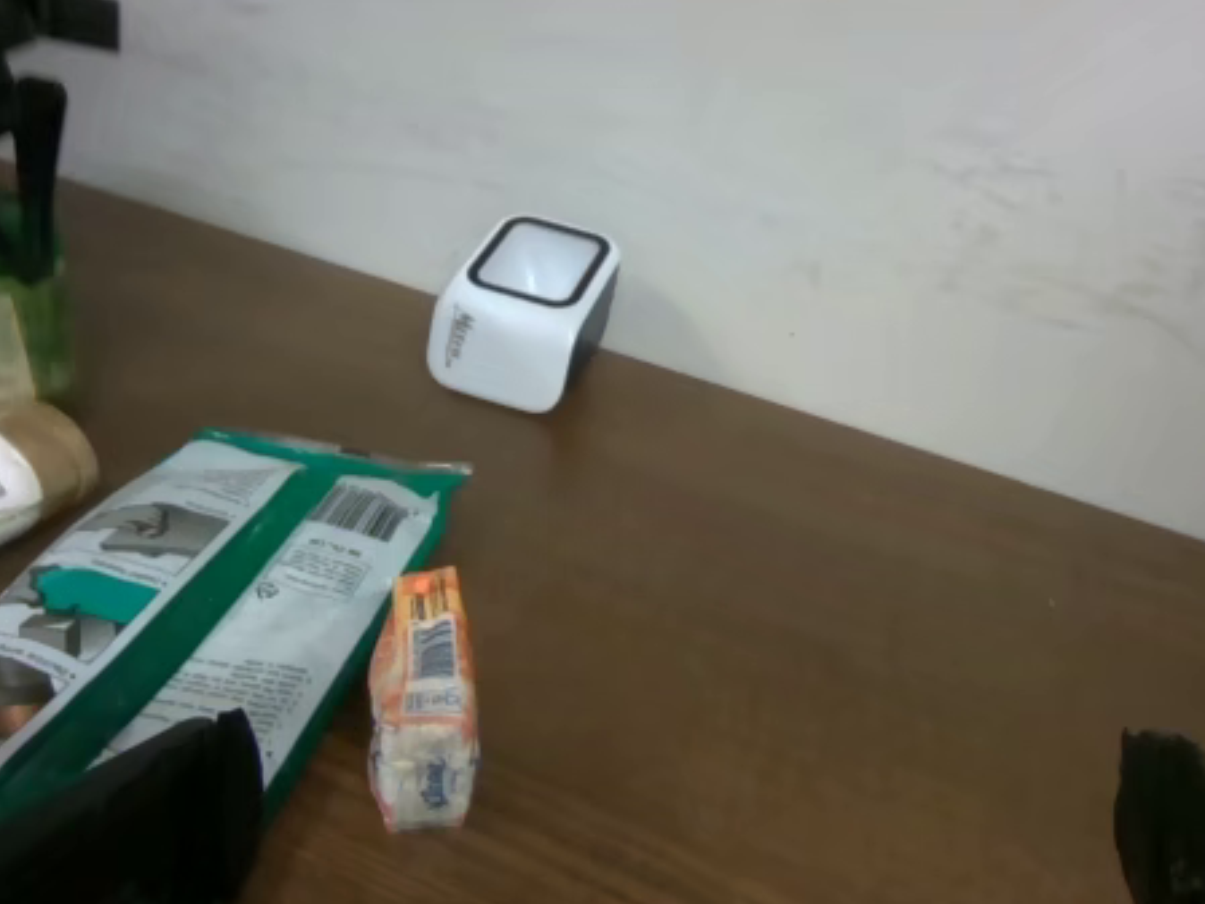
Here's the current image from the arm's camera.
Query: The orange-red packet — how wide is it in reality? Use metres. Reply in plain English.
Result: roughly 0.031 m
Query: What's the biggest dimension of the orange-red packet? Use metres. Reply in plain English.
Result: That's around 0.083 m.
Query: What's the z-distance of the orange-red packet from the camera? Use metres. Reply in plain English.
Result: Depth: 0.261 m.
